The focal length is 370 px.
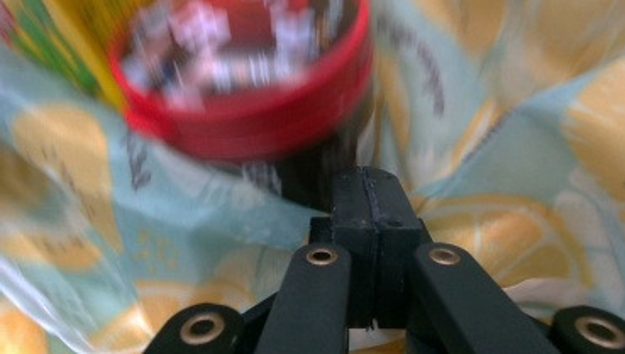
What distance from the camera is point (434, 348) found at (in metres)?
0.069

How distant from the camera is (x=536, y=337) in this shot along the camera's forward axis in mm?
51

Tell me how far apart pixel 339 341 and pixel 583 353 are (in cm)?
3.5

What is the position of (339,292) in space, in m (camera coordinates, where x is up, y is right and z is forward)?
(-0.019, 0.005, 0.062)

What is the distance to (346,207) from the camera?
0.085 meters

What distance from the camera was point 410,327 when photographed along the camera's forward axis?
0.250 ft

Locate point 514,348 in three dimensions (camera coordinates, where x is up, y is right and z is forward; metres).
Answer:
(-0.024, 0.028, 0.049)

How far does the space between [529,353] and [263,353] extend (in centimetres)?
3.6

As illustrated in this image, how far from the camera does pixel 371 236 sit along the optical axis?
77mm

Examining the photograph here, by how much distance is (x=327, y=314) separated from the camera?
0.057 m

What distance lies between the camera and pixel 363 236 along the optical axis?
77 mm

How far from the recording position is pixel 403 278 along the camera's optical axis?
78 mm

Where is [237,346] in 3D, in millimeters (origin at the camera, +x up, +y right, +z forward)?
(-26, -11, 57)

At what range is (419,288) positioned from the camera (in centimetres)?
6.8

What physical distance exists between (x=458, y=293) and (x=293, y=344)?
0.028 m
